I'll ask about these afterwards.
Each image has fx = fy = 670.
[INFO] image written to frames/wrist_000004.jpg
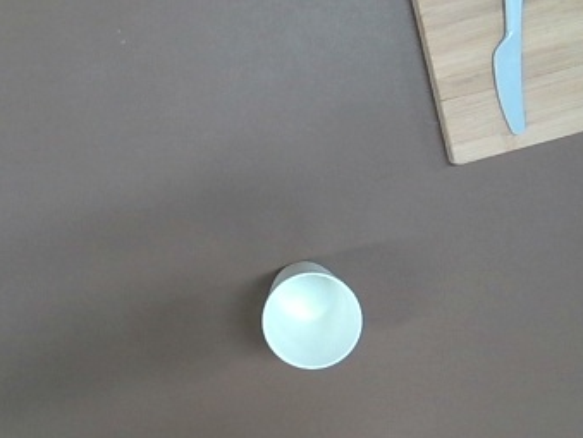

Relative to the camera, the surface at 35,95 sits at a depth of 21.5 inches.
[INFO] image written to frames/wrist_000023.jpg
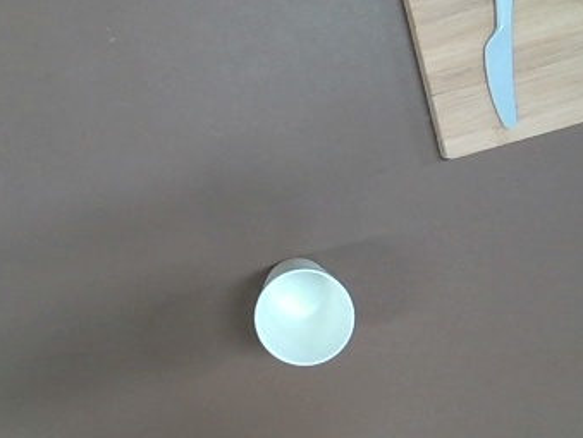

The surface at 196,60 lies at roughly 21.6 inches from the camera.
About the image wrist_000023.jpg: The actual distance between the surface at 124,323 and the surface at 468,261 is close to 12.1 inches.
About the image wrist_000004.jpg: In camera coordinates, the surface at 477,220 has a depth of 23.1 inches.
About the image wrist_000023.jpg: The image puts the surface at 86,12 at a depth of 21.1 inches.
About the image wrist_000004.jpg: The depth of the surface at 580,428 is 24.6 inches.
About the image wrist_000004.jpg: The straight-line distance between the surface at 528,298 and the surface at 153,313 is 13.1 inches.
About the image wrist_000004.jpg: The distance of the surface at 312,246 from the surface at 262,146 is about 3.8 inches.
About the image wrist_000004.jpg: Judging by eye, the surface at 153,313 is 23.0 inches from the camera.
